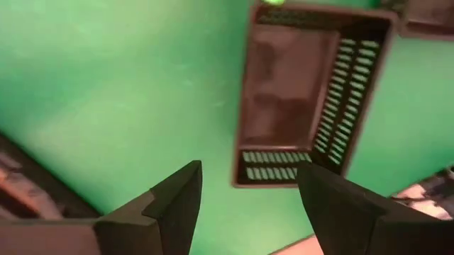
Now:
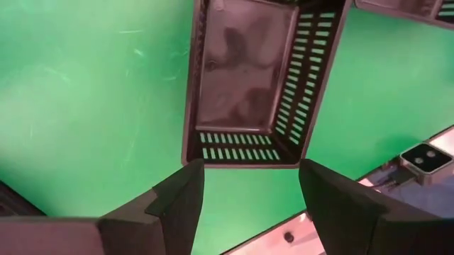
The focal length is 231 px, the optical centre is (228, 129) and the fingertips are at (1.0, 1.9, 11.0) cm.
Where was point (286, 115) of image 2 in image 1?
[326, 135]
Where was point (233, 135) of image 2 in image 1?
[274, 154]
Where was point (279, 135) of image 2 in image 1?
[319, 153]
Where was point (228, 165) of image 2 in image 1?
[271, 185]
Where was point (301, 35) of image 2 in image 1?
[342, 61]
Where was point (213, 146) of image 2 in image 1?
[256, 166]
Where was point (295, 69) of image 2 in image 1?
[336, 91]
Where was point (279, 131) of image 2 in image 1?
[319, 149]
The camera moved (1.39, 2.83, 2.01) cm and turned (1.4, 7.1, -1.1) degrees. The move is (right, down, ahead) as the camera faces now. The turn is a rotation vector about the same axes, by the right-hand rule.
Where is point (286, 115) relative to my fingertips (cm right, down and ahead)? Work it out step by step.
In image 1: (326, 135)
Lens distortion: small
Without the rotation = (326, 135) rotated by (-1.4, -7.1, 1.1) degrees = (294, 142)
Disparity in y = 142 - 115 = 27 px
Pixels from centre = 142 - 129 = 13 px
Depth = (focal length * move down - pixels from centre * move ahead) / disparity = (231 * 2.83 - 13 * 2.01) / 27 = (653.73 - 26.13) / 27 = 627.6 / 27 = 23.2 cm
Right of the camera = (x - centre x) * depth / focal length = (286 - 228) * 23.2 / 231 = 5.8 cm
Down from the camera = (y - centre y) * depth / focal length = (115 - 129) * 23.2 / 231 = -1.4 cm
Offset = (right, down, depth) - fingertips = (5.8, -1.4, 23.2) - (1.0, 1.9, 11.0) = (4.8, -3.3, 12.2) cm
Would closing now pinch that exact spot? no
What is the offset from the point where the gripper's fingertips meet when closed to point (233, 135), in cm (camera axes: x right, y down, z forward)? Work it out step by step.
In image 1: (274, 154)
Lens distortion: small
Without the rotation = (274, 154) rotated by (-1.4, -7.1, 1.1) degrees = (244, 160)
Disparity in y = 160 - 135 = 25 px
Pixels from centre = 160 - 129 = 31 px
Depth = (focal length * move down - pixels from centre * move ahead) / disparity = (231 * 2.83 - 31 * 2.01) / 25 = (653.73 - 62.31) / 25 = 591.42 / 25 = 23.7 cm
Right of the camera = (x - centre x) * depth / focal length = (233 - 228) * 23.7 / 231 = 0.5 cm
Down from the camera = (y - centre y) * depth / focal length = (135 - 129) * 23.7 / 231 = 0.6 cm
Offset = (right, down, depth) - fingertips = (0.5, 0.6, 23.7) - (1.0, 1.9, 11.0) = (-0.5, -1.3, 12.7) cm
Would closing now pinch that exact spot? no
